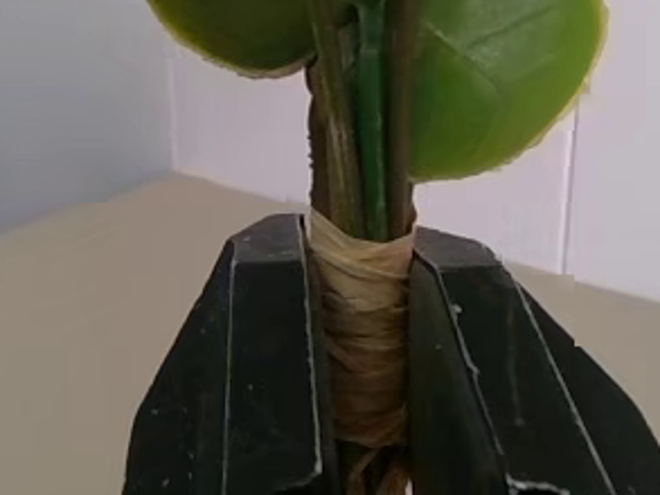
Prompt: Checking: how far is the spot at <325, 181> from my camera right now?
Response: Roughly 89 millimetres from the viewpoint.

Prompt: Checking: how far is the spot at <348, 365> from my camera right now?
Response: Roughly 88 millimetres from the viewpoint.

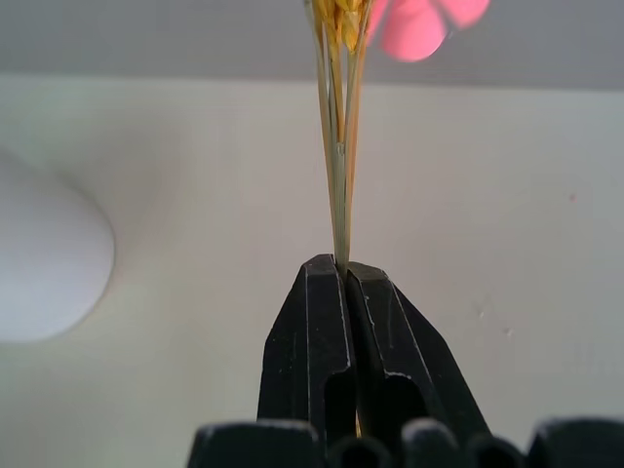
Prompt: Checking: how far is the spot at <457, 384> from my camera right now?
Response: Roughly 61 millimetres from the viewpoint.

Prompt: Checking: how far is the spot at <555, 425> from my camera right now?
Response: Roughly 49 millimetres from the viewpoint.

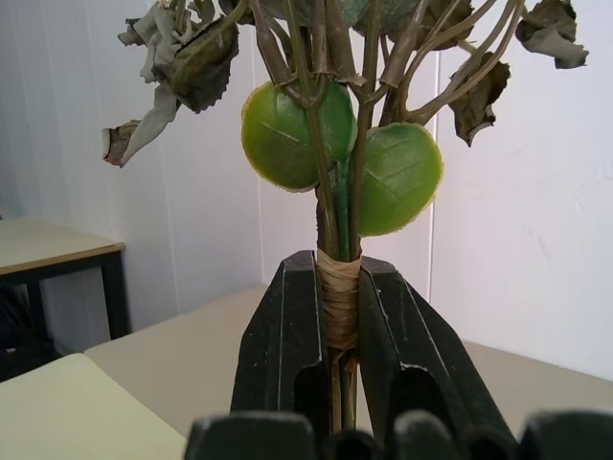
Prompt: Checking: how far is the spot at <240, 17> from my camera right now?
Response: Roughly 96 millimetres from the viewpoint.

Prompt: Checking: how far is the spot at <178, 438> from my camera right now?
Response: Roughly 407 millimetres from the viewpoint.

